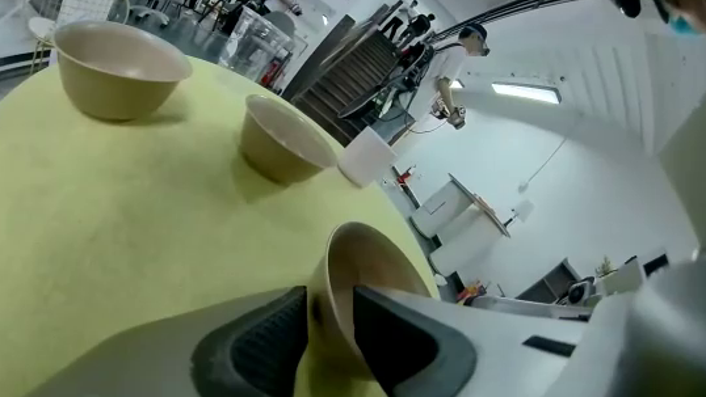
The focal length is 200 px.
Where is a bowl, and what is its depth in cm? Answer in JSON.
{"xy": [370, 256], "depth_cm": 14.3}
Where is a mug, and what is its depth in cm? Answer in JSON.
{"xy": [364, 157], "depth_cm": 34.5}
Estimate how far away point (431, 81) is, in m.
1.171
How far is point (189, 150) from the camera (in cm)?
14.4
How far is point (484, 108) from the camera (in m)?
2.851
